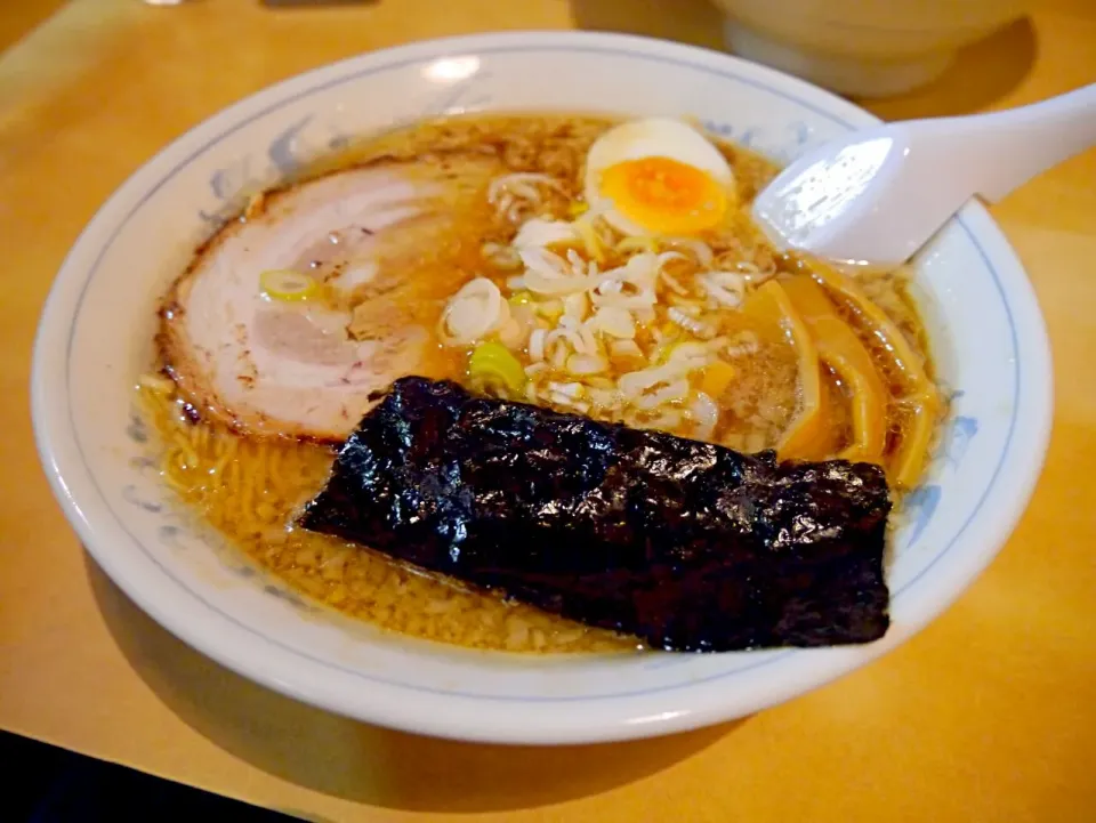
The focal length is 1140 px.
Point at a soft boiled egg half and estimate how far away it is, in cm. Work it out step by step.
Location: (658, 178)
Edge pixels: (586, 164), (734, 193)
Size in pixels = √((734 - 586)² + (193 - 164)²) = 151 px
Physical size ≈ 4.0 cm
Depth = focal length · physical size / size in pixels = 1140 · 4.0 / 151 = 30.2 cm
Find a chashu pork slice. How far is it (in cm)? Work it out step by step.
Location: (346, 313)
Edge pixels: (191, 400), (494, 162)
Size in pixels = √((494 - 191)² + (400 - 162)²) = 385 px
Physical size ≈ 9.2 cm
Depth = focal length · physical size / size in pixels = 1140 · 9.2 / 385 = 27.2 cm
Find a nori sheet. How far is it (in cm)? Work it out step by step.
Location: (615, 523)
Edge pixels: (337, 464), (885, 582)
Size in pixels = √((885 - 337)² + (582 - 464)²) = 561 px
Physical size ≈ 10.5 cm
Depth = focal length · physical size / size in pixels = 1140 · 10.5 / 561 = 21.3 cm
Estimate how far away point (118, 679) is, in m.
0.225
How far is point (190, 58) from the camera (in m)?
0.362
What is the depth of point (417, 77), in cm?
31.2
